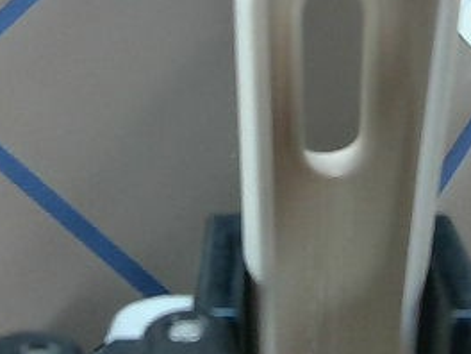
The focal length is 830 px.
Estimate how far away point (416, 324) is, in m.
0.144
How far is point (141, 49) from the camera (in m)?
0.450
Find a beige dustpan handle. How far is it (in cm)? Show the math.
Position in the image: (338, 222)
Endpoints: (243, 197), (434, 197)
Size in the image = 434 − 243 = 191 px
True size ≈ 3.1 cm
Depth = focal length × true size / size in the image = 830 × 3.1 / 191 = 13.5 cm
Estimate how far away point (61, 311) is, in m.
0.390
